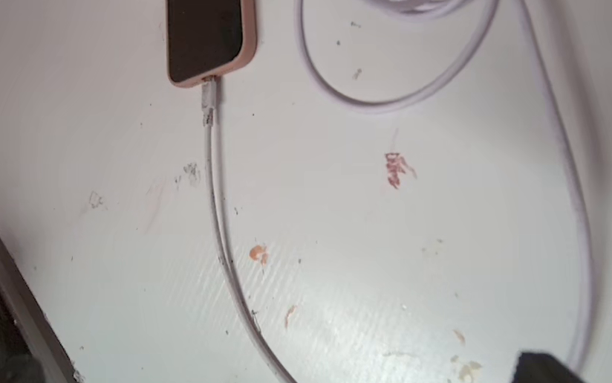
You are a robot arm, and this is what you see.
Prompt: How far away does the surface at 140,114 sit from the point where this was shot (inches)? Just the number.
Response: 14.2

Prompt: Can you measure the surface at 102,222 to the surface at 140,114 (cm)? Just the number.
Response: 8.3

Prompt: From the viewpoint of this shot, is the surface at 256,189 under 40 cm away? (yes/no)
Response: yes

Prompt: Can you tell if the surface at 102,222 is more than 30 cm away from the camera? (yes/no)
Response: yes

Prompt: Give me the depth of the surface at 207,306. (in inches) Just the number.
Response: 12.1

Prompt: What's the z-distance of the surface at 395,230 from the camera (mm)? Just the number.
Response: 241

